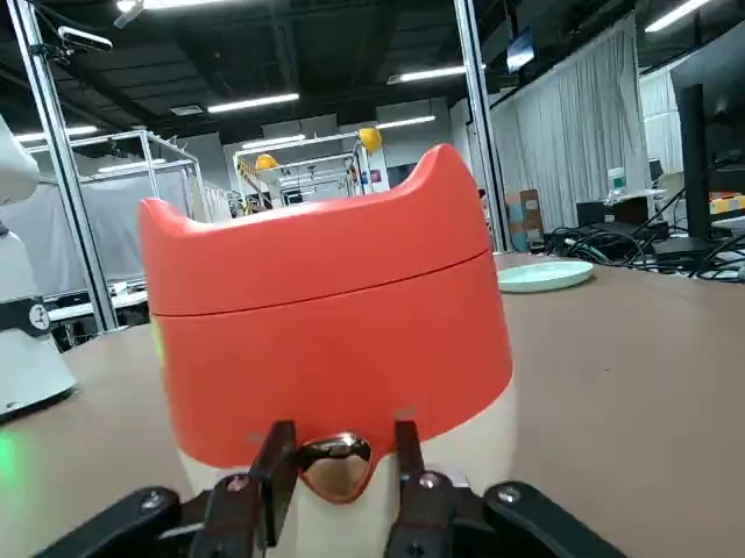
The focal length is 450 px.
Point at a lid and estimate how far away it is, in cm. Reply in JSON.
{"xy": [338, 247], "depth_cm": 16.3}
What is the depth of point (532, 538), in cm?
8.9
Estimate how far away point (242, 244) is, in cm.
16.4
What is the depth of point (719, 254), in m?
0.80
